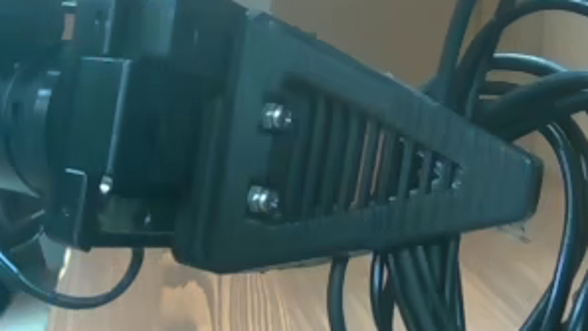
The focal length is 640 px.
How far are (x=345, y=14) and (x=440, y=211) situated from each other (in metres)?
0.856

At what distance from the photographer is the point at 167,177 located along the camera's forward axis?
16.3 centimetres

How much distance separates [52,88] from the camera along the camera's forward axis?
0.191m

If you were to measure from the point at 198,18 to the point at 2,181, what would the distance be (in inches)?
4.07

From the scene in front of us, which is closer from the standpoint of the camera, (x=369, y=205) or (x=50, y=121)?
(x=369, y=205)

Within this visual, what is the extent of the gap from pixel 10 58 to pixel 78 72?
0.229ft

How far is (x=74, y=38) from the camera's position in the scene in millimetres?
157

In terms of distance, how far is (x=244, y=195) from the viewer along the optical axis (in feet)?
0.531

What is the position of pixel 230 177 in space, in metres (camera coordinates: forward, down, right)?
(0.161, 0.003, -0.015)

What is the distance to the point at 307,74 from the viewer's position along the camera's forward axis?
15.7 cm

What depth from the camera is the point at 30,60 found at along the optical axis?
21.0 centimetres

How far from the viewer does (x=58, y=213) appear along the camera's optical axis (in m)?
0.157

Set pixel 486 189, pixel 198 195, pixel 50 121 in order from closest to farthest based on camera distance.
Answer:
pixel 486 189 < pixel 198 195 < pixel 50 121

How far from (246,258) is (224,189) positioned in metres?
0.018

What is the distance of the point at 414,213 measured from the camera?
149 millimetres

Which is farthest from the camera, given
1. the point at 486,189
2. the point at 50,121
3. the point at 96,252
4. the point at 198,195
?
the point at 96,252

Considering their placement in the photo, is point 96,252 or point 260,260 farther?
point 96,252

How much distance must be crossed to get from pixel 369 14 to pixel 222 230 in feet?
2.810

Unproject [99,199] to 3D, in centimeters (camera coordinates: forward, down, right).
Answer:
(15.6, 0.8, -4.6)

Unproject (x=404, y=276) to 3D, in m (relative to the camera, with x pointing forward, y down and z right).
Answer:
(0.152, 0.027, 0.027)

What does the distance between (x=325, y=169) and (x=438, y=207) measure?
3.0cm

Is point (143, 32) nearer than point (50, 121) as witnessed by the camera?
Yes

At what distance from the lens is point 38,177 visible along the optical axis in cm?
19.7
